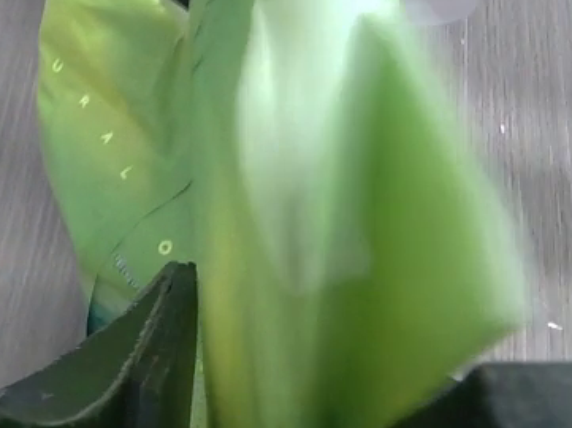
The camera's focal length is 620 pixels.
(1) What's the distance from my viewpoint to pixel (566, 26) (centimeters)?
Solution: 44.9
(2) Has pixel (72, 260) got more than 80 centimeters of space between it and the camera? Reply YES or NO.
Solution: NO
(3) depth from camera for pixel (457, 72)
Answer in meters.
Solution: 0.423
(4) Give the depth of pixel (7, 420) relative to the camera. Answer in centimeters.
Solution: 4.0
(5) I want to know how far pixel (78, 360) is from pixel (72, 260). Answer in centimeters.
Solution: 27.4
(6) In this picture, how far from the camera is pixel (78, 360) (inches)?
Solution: 3.4
